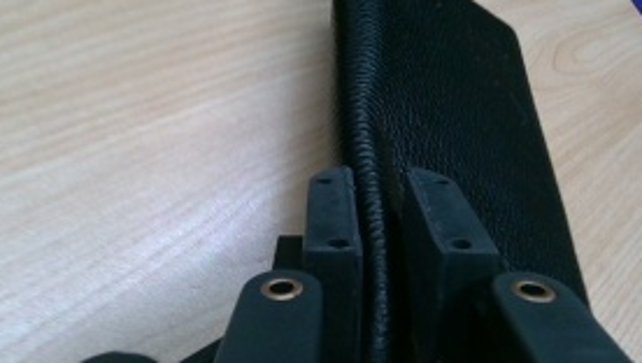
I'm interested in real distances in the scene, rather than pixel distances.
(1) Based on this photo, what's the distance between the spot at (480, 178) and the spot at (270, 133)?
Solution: 7.1 centimeters
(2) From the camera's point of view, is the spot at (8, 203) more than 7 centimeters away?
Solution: yes
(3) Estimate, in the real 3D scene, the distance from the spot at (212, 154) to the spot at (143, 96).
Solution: 3.2 centimeters
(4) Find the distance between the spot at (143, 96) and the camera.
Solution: 16.9 centimeters
